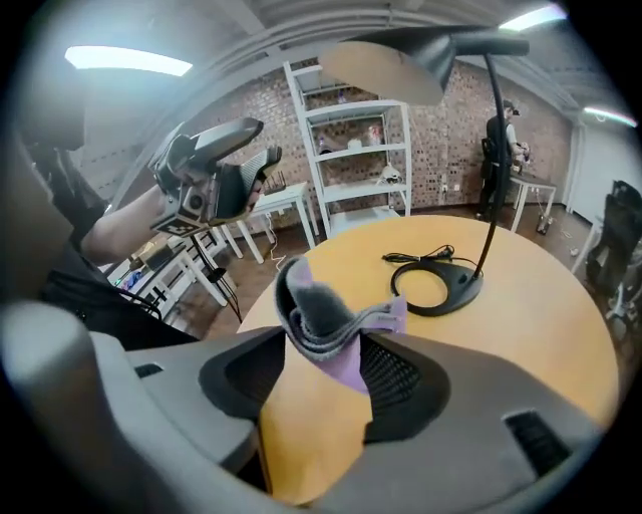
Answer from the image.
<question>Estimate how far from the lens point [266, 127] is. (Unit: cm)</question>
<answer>It's roughly 165 centimeters from the lens.</answer>
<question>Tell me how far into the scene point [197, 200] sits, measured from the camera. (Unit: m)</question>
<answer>It's 0.15 meters away.</answer>
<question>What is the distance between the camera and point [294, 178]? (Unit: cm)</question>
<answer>Estimated at 204 centimeters.</answer>
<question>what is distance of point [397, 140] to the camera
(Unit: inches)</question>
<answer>Somewhere near 62 inches.</answer>
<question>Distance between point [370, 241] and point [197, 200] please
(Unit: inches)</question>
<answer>Just about 18 inches.</answer>
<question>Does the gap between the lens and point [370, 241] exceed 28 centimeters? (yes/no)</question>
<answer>yes</answer>
